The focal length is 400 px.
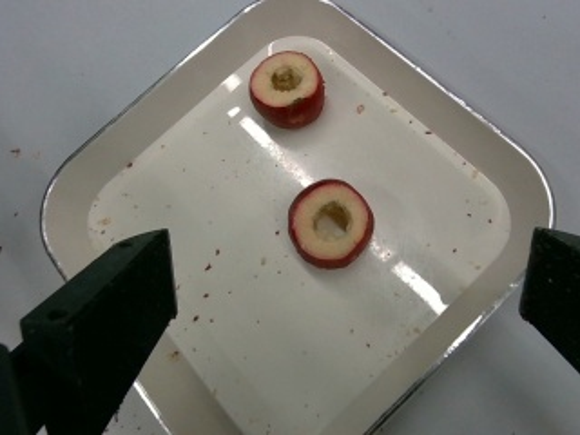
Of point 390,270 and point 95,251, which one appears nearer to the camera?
point 390,270

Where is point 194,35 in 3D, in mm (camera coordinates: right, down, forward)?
(-46, -89, 193)

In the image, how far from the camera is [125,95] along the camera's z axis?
0.626 ft

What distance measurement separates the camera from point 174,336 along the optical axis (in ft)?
0.500

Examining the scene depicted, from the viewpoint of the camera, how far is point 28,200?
0.185m

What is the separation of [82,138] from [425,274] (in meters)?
0.164

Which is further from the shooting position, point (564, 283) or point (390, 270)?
point (390, 270)

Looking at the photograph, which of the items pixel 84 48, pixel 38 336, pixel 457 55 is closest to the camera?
pixel 38 336

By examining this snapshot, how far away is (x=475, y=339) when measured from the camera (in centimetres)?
13.5

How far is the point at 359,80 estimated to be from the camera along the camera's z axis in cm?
16.7

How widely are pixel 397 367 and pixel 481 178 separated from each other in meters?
0.076

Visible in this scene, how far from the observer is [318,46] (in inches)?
6.89

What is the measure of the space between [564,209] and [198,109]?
0.507ft

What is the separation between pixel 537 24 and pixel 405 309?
0.134m

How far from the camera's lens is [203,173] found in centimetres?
16.8

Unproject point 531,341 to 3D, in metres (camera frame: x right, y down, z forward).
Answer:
(0.084, 0.043, 0.131)

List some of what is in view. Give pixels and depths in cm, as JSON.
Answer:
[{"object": "tray", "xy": [93, 173], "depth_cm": 17.2}]

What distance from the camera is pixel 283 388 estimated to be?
14.0cm
